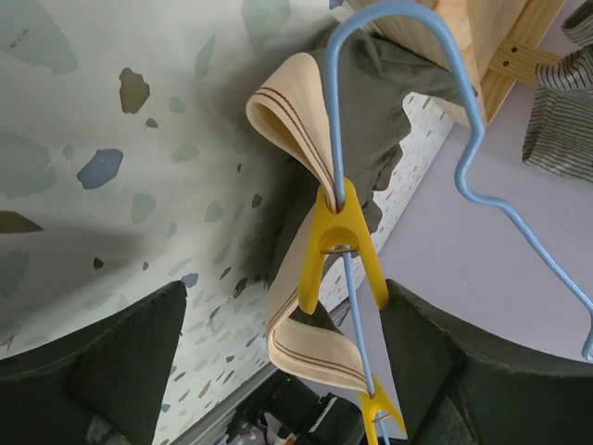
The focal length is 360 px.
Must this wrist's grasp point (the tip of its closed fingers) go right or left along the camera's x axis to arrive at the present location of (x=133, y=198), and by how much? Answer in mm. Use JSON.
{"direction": "left", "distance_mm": 54}

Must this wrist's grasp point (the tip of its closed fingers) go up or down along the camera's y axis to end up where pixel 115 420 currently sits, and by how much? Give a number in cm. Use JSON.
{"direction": "down", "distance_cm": 2.5}

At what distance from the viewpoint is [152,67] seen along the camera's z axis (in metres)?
0.110

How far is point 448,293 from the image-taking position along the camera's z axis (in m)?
0.699

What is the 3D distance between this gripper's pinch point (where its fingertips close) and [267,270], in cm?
13.4

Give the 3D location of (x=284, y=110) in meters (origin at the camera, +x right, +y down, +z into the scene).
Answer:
(-0.006, -0.040, 0.127)

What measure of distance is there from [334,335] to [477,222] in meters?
0.499

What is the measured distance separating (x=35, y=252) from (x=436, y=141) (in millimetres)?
593

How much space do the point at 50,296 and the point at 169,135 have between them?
0.230ft

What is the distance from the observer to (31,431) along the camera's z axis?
6.2cm

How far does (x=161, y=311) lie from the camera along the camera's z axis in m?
0.122

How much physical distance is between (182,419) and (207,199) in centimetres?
23.1

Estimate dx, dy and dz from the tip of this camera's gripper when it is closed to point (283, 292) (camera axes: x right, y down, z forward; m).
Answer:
(-0.003, 0.013, 0.056)

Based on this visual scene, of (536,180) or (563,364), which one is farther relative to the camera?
(536,180)

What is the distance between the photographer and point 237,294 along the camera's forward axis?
25.9 centimetres

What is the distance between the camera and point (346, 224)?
0.140 metres

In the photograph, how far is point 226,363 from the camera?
0.325 meters

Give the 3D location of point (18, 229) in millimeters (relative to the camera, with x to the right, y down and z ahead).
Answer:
(-82, 1, 103)

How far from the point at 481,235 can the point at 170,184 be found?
643 millimetres

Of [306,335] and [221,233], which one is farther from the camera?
[306,335]

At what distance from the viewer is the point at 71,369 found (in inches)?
2.87

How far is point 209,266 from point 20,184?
11.7cm

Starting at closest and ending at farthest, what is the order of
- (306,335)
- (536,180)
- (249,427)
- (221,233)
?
(221,233)
(306,335)
(249,427)
(536,180)

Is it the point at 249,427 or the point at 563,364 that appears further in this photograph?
the point at 249,427

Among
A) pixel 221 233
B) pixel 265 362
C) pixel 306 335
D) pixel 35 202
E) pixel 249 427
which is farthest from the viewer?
pixel 249 427

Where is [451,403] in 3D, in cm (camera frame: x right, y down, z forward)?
(3.4, 4.1, 8.2)

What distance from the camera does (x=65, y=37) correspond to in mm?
88
